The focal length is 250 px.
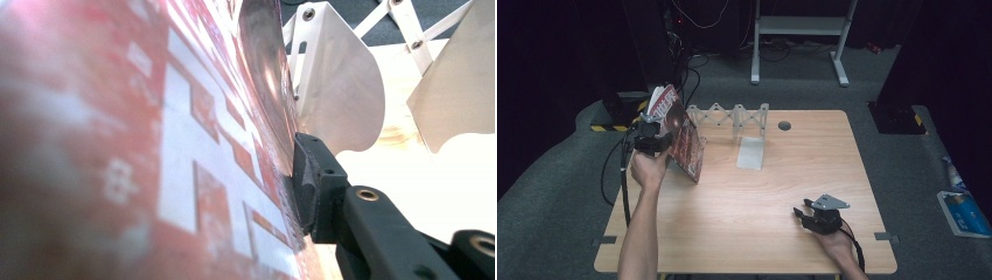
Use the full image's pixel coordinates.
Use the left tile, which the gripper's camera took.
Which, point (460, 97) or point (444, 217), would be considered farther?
point (444, 217)

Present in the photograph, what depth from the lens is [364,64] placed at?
15.8cm

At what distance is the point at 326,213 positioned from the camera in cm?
8.5

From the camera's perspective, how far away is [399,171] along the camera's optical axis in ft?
0.904

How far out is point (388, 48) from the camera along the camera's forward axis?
0.388 m

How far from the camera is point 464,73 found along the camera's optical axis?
220 millimetres

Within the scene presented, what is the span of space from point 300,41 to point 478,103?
0.156 m

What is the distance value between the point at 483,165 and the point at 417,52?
0.150 m

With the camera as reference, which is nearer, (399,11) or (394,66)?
(399,11)

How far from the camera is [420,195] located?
0.260 m

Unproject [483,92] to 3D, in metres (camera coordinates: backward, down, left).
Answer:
(-0.203, -0.039, -0.190)

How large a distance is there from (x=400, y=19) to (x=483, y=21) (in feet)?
0.188

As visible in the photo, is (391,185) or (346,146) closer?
(346,146)

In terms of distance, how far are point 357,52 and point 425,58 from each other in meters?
0.145

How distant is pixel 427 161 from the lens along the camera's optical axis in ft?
0.923

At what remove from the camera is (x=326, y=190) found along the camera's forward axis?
0.270 feet

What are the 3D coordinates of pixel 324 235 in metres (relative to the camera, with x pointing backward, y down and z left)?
(-0.086, 0.032, -0.026)

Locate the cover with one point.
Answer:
(145, 153)
